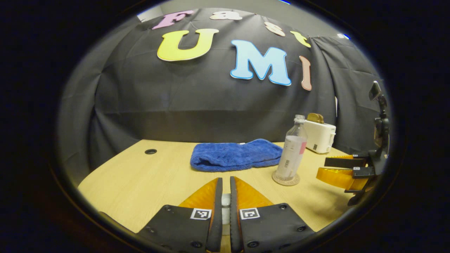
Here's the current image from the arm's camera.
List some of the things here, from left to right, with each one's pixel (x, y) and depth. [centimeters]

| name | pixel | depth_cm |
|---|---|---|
| blue towel | [207, 157] | 35.1 |
| blue letter M | [246, 52] | 51.0 |
| round cork coaster | [295, 180] | 26.1 |
| clear plastic bottle | [296, 138] | 24.3 |

